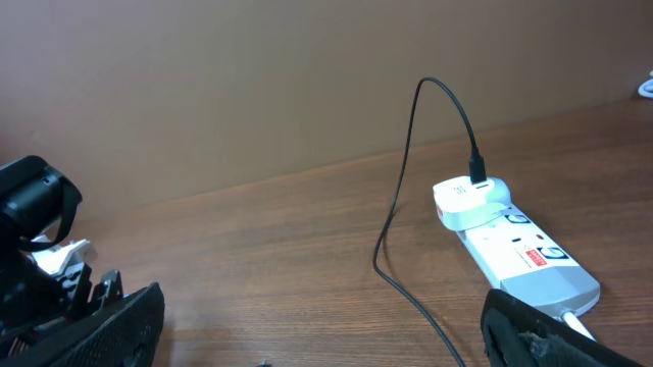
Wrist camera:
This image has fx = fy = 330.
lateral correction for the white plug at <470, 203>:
Right.
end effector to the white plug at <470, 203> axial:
21 cm.
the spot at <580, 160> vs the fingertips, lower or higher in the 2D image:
Higher.
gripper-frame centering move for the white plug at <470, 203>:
14 cm to the right, 8 cm down.
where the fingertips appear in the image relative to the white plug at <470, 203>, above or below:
Below.
